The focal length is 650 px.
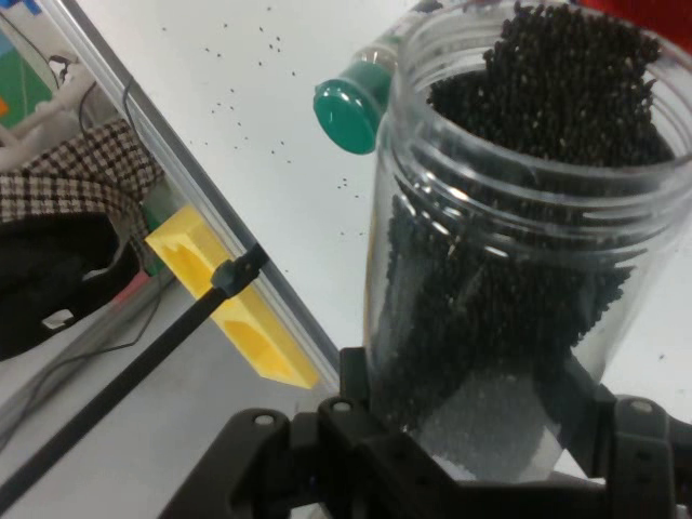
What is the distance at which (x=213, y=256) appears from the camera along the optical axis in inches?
34.31

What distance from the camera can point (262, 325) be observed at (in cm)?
91.5

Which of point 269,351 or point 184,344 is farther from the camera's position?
point 184,344

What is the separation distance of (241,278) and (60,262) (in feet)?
1.904

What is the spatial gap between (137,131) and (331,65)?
440 mm

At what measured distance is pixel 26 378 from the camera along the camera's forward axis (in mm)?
2172

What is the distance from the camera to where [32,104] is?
2388 millimetres

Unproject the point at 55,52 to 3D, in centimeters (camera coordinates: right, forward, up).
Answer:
(-94.2, 214.3, 67.4)

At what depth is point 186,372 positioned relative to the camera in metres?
1.720

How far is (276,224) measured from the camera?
63.1cm

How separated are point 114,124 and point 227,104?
2.818 ft

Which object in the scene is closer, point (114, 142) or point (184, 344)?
point (114, 142)

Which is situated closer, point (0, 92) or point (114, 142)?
point (114, 142)

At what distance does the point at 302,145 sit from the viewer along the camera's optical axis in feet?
1.675

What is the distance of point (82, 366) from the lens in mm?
2230

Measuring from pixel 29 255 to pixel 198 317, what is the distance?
1.862ft

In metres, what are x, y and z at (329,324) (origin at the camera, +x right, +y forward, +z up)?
(-0.018, 0.715, -0.072)

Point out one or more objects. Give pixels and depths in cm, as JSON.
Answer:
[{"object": "green-capped shaker", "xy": [353, 107], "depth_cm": 27.6}, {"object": "yellow block", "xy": [233, 308], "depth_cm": 93.6}]
